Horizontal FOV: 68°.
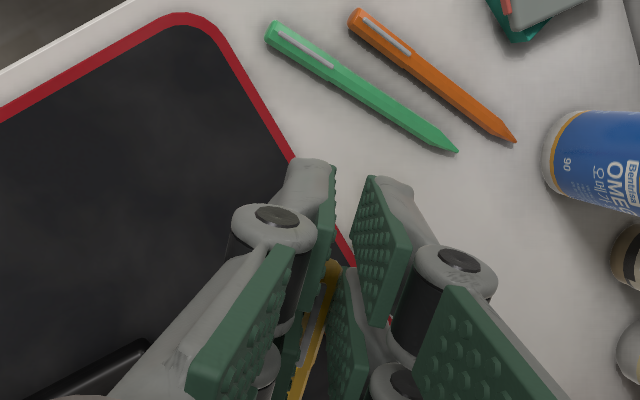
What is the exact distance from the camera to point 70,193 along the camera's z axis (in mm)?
204

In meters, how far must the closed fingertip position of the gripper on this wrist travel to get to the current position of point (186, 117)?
0.120

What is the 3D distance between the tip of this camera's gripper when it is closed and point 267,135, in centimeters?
11.4

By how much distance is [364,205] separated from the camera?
0.432ft

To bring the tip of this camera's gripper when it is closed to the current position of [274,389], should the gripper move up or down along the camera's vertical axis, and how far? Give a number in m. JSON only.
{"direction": "down", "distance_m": 0.022}

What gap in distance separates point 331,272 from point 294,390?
0.143 ft

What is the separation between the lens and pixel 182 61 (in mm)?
207

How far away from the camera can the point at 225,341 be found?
0.053 m

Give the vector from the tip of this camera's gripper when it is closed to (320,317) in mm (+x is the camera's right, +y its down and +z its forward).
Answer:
(-3, 15, 15)

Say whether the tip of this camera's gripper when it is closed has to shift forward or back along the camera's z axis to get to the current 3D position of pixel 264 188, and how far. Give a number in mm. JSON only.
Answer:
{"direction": "forward", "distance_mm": 104}

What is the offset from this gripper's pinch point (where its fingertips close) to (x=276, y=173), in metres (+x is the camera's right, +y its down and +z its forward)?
(-0.024, -0.033, 0.104)

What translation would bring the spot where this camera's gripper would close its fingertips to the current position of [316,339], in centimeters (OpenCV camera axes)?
(-0.4, 2.3, 1.8)

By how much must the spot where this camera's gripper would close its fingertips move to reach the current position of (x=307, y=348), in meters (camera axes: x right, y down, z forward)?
(-0.007, 0.025, 0.016)

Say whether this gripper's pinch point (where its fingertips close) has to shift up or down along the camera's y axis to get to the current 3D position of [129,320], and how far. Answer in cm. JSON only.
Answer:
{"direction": "down", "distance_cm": 3.7}

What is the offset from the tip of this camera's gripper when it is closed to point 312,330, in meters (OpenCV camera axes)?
(-0.005, 0.019, 0.013)

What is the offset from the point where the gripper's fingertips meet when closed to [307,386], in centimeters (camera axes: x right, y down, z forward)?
(-1.0, 8.3, 13.6)

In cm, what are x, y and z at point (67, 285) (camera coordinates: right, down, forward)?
(-11.2, 3.8, 21.1)

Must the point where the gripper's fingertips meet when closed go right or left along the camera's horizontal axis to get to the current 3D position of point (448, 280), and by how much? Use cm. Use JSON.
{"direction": "right", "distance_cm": 2.0}
